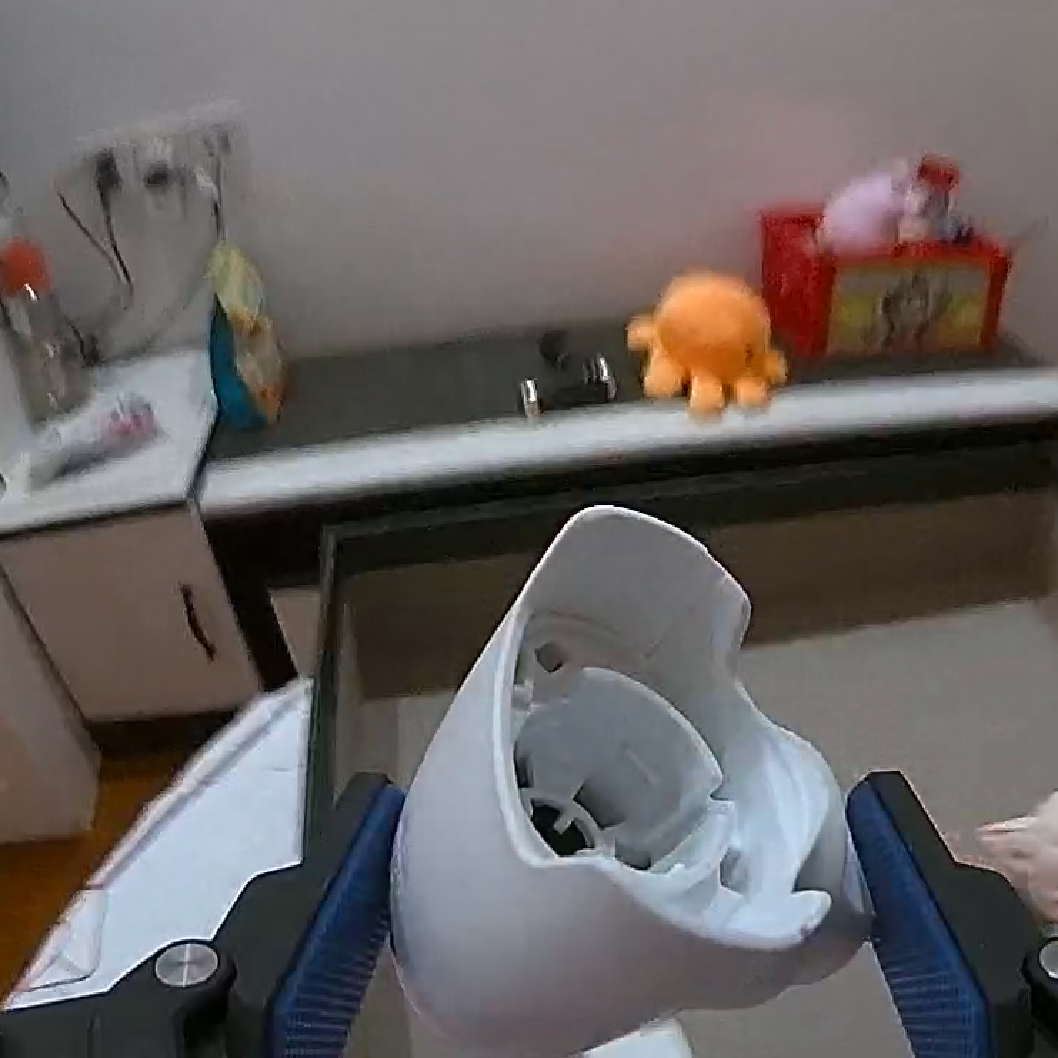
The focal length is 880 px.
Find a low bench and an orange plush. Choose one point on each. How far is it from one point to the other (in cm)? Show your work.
Low bench: pixel (641, 423), depth: about 103.6 cm
Orange plush: pixel (713, 337), depth: about 103.2 cm
Difference across the image: about 13.6 cm
Depth difference = 103.6 - 103.2 = 0.4 cm
Distance = sqrt(difference across the image^2 + depth difference^2) = sqrt(13.6^2 + 0.4^2) = 13.6 cm
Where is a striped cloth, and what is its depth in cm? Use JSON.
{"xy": [170, 837], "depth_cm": 25.1}
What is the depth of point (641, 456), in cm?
100.9
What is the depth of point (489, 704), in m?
0.088
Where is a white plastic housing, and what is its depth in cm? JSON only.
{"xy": [613, 808], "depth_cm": 10.3}
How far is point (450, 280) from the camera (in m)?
1.212
